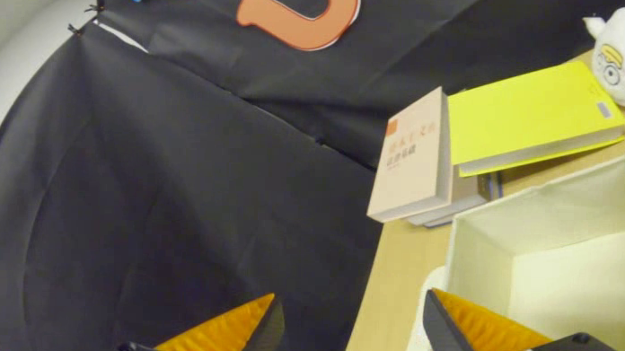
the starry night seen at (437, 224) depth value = no starry night visible
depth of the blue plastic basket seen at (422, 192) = blue plastic basket not found
the storage box seen at (559, 250) to point (588, 116) dist = 22 cm
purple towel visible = no
nearer the camera, point (252, 251) or point (523, 262) = point (523, 262)
pixel of the tabletop = (380, 331)
